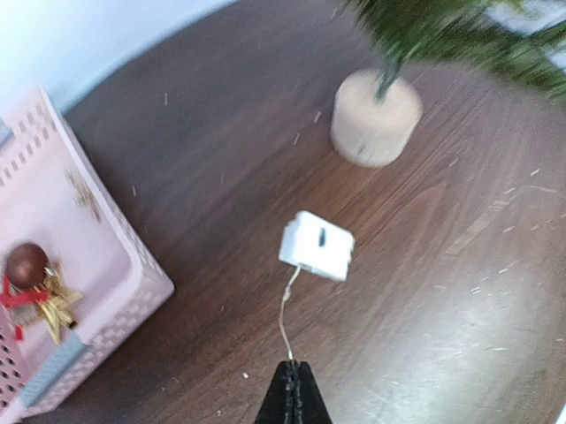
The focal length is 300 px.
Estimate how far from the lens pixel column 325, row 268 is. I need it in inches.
4.1 inches or so.

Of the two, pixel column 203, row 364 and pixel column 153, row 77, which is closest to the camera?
Pixel column 203, row 364 is nearer.

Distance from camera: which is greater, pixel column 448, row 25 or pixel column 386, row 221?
Pixel column 386, row 221 is farther.

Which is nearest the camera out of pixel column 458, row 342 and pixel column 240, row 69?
Pixel column 458, row 342 is closer to the camera.

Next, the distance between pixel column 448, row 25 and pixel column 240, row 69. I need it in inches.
~10.5 inches

